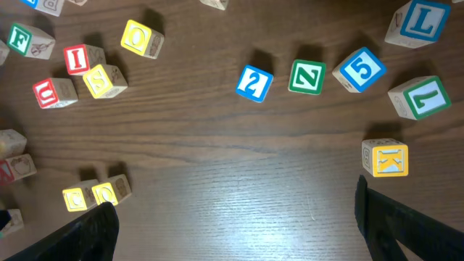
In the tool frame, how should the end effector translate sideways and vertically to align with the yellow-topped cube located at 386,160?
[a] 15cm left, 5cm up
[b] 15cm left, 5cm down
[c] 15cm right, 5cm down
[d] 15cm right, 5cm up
[c]
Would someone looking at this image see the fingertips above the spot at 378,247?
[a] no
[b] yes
[b]
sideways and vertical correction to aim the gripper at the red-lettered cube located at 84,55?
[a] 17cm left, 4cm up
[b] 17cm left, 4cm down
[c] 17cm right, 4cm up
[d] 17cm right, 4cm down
[a]
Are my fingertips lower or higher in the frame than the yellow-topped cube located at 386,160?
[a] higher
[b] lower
[b]
